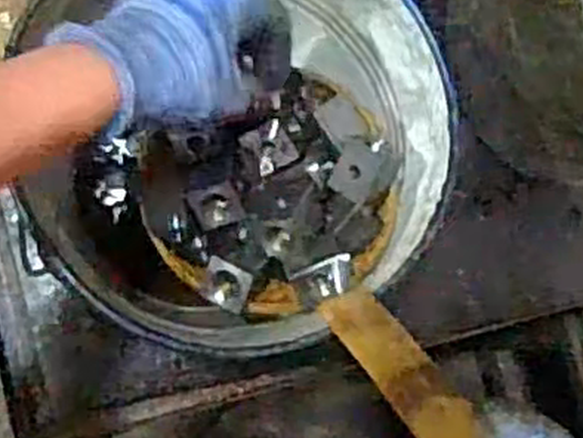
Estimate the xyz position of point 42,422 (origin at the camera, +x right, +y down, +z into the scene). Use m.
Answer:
(-0.194, 0.158, 0.705)

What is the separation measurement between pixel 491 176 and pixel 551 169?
2.01 inches

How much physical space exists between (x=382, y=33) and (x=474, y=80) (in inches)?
9.03

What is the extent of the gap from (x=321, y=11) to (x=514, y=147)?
0.27m

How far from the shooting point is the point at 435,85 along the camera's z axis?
527 millimetres

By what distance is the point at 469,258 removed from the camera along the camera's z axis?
78.2 cm

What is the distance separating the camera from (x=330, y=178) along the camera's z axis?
49.3 cm

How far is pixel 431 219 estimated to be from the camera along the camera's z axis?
50.8cm

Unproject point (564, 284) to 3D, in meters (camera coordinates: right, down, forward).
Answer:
(0.237, 0.057, 0.797)

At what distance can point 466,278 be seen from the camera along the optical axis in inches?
30.93

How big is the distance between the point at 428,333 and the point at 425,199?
289 millimetres

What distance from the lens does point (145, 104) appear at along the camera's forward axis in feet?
1.25

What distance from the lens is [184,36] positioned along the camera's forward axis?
1.308 ft

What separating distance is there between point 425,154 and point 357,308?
0.11m

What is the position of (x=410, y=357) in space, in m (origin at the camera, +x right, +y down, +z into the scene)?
(0.057, 0.066, 0.437)

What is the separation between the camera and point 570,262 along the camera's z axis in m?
0.80

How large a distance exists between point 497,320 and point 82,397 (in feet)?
1.17

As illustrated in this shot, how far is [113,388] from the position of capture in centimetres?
68.5
